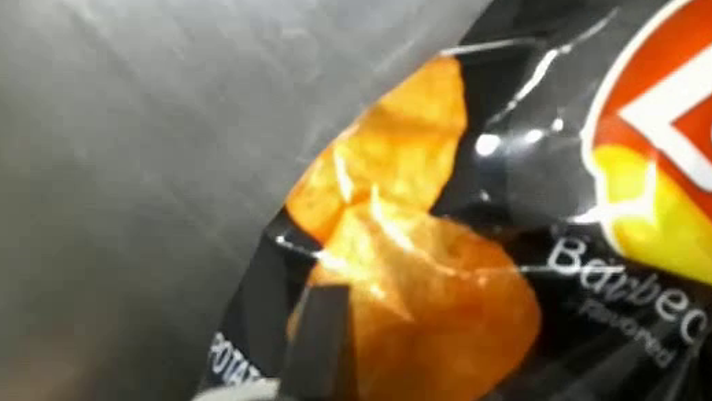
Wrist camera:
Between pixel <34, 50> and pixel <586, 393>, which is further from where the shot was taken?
pixel <34, 50>
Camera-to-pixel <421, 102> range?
16.9 cm
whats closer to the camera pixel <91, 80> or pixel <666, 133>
pixel <666, 133>
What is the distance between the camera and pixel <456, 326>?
16.4 cm
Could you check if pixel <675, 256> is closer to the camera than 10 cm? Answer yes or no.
no
